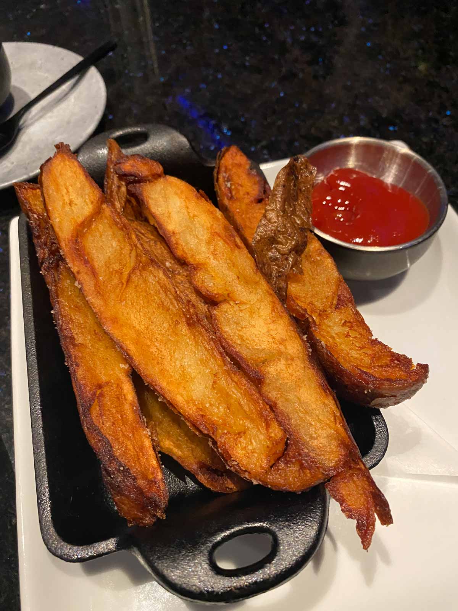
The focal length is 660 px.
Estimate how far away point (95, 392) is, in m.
0.20
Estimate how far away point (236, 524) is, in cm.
19.3
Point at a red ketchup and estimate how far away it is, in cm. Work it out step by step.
Pixel: (367, 210)
Opposite edges: (312, 197), (427, 225)
Apparent size = √((427 - 312)² + (225 - 197)²) = 118 px
True size ≈ 5.0 cm
Distance from the camera = focal length · true size / apparent size = 660 · 5.0 / 118 = 28.0 cm
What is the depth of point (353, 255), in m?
0.26
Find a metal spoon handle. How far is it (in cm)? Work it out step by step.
Pixel: (71, 73)
Opposite edges: (8, 120), (113, 41)
Apparent size = √((113 - 8)² + (120 - 41)²) = 131 px
True size ≈ 7.2 cm
Distance from the camera = focal length · true size / apparent size = 660 · 7.2 / 131 = 36.3 cm
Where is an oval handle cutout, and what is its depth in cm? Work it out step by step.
Pixel: (244, 553)
Opposite edges: (212, 563), (274, 543)
Apparent size = √((274 - 212)² + (563 - 543)²) = 65 px
True size ≈ 2.2 cm
Distance from the camera = focal length · true size / apparent size = 660 · 2.2 / 65 = 22.3 cm
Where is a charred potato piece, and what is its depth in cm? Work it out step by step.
Pixel: (266, 349)
Opposite edges: (162, 178), (370, 539)
Apparent size = √((370 - 162)² + (539 - 178)²) = 417 px
True size ≈ 12.7 cm
Distance from the camera = focal length · true size / apparent size = 660 · 12.7 / 417 = 20.1 cm
